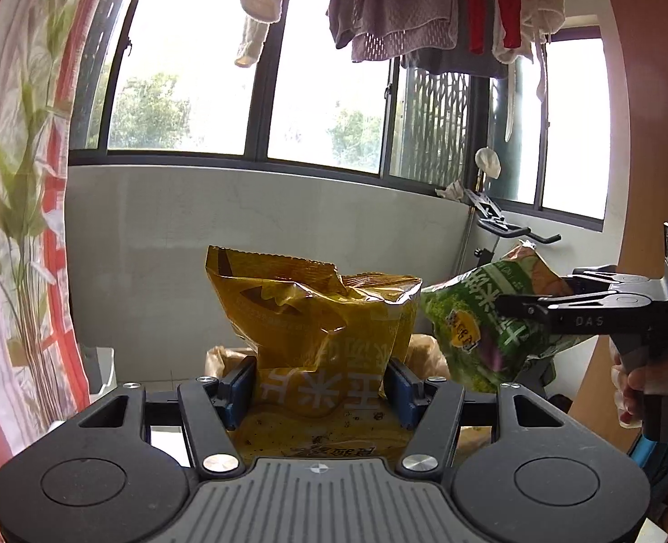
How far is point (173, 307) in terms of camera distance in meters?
1.377

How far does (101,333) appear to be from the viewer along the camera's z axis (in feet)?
4.038

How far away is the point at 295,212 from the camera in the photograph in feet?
5.086

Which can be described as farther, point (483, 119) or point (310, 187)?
point (483, 119)

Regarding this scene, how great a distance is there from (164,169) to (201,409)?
4.612ft

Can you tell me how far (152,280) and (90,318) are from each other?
0.346 meters

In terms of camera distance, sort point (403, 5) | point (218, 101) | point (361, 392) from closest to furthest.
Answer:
point (361, 392) < point (403, 5) < point (218, 101)

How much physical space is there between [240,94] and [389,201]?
37.29 inches

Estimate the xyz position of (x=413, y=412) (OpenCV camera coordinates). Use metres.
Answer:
(0.025, 0.043, 0.095)

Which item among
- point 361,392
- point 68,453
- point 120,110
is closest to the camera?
point 68,453

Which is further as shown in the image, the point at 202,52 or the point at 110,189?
the point at 202,52

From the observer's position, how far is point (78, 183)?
3.481 feet

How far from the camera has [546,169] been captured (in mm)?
1730

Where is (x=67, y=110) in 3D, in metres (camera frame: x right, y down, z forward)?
(-0.554, -0.350, 0.486)

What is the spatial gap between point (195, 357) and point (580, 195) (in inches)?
88.49

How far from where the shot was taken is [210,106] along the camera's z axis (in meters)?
1.377

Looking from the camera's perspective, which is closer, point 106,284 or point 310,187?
point 106,284

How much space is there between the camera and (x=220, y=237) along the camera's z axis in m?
1.412

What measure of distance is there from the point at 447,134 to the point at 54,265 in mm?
2328

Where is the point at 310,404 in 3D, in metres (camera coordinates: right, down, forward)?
(-0.008, 0.047, 0.114)

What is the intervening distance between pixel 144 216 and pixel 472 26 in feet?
4.829

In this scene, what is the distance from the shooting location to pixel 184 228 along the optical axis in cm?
132.6

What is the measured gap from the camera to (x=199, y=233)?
1.361 meters
